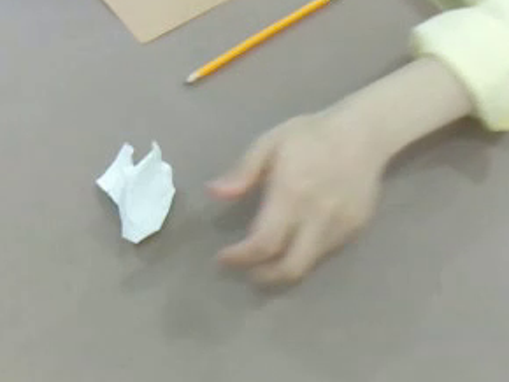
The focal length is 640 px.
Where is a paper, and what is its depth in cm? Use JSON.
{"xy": [143, 190], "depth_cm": 49.5}
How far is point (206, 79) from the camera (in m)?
0.55
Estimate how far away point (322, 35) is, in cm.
56.5
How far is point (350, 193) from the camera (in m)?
0.42
